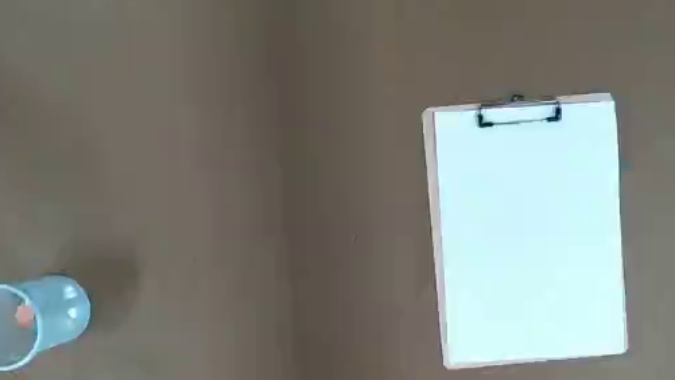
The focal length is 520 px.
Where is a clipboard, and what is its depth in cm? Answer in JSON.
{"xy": [522, 169], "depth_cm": 61.3}
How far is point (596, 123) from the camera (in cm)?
61.0
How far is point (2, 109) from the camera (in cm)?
61.0
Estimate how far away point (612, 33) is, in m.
0.604
